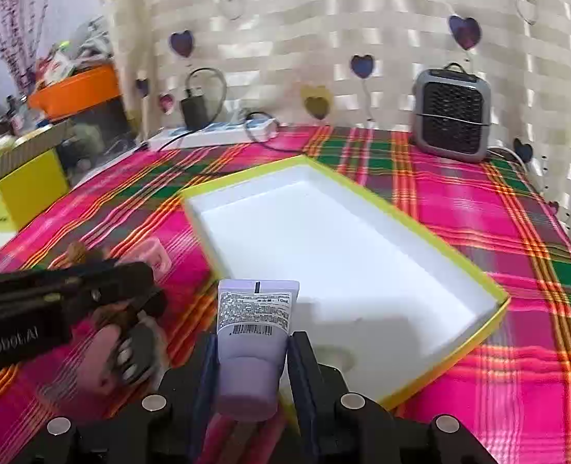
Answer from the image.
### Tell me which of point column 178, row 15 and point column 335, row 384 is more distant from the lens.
point column 178, row 15

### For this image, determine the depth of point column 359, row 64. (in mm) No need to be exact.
roughly 502 mm

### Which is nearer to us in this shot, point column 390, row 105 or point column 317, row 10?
point column 317, row 10

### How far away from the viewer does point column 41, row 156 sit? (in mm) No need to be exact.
roughly 431 mm

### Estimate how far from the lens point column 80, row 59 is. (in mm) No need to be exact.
roughly 485 mm

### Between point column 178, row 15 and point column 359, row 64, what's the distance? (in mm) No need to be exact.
roughly 381 mm

